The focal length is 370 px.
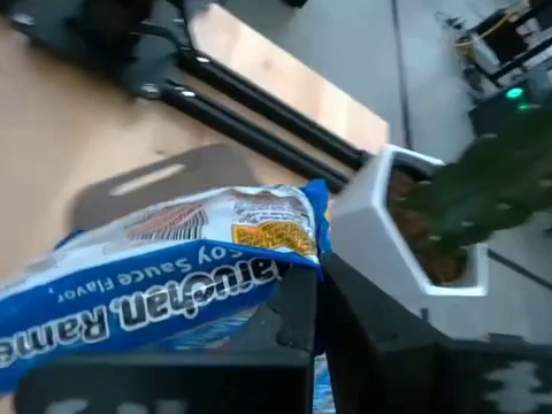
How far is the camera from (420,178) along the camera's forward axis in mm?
339

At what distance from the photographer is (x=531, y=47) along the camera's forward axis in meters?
2.983

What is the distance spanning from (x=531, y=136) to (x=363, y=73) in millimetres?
2154

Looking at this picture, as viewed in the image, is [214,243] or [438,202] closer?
[214,243]

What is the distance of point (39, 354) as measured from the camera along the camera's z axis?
9.3cm

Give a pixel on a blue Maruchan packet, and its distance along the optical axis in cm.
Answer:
[137, 293], 9.5 cm

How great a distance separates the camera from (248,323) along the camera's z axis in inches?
2.47

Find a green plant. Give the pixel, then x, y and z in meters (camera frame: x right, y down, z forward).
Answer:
[432, 236], at (0.123, 0.023, 0.293)

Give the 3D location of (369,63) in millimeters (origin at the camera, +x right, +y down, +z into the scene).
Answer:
(579, -883, 2300)

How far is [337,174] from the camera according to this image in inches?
17.59

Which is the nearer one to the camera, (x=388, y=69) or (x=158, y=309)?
(x=158, y=309)

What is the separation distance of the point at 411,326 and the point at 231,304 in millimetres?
50

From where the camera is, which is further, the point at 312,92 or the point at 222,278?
the point at 312,92

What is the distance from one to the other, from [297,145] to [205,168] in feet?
0.411

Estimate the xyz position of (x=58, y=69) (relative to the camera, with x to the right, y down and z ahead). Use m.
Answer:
(-0.186, -0.117, 0.316)

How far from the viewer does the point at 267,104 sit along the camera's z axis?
422 mm

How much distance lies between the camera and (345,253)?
1.069ft

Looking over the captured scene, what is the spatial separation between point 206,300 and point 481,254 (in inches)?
12.14

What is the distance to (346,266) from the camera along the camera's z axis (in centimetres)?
9.0
